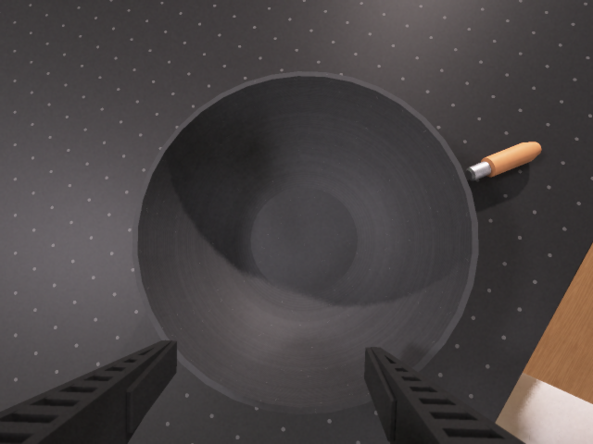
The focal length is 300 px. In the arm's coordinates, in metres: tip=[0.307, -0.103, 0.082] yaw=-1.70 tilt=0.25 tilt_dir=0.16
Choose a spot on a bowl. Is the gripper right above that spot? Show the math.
Bowl: at (304, 240)
Spot straight below the gripper: (284, 336)
Offset right in the picture ~ 0.010 m
Offset up in the picture ~ 0.062 m
Picture right, in the arm's axes = (cos(yaw), sin(yaw)) = (cos(-1.70), sin(-1.70)) = (-0.129, -0.992)
Picture up, in the arm's axes = (-sin(yaw), cos(yaw)) = (0.992, -0.129)
Move = offset right * picture right + offset up * picture up = 0.010 * (-0.129, -0.992) + 0.062 * (0.992, -0.129) = (0.060, -0.018) m
New position = tip + move = (0.307, -0.103) + (0.060, -0.018) = (0.367, -0.121) m
Length of the move = sqrt(0.060**2 + (-0.018)**2) = 0.063 m
Lined up (within 0.02 m)? 0.063 >= 0.02, so no
